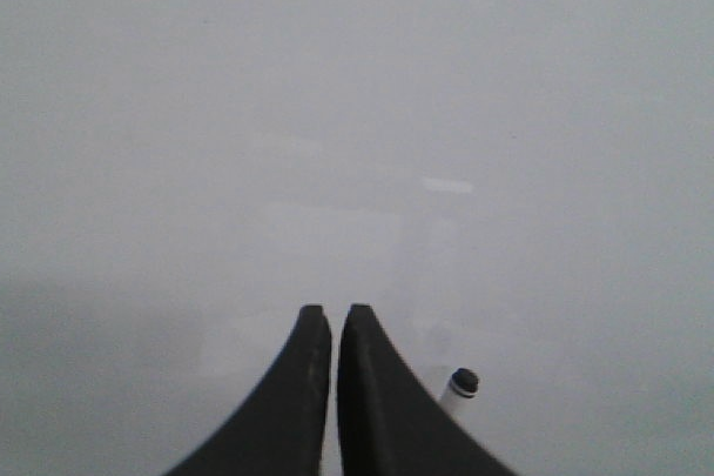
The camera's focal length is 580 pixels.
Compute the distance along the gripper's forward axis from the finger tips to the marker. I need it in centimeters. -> 15.3 cm or so.
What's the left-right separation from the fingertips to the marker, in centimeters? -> About 6.4 cm to the right.
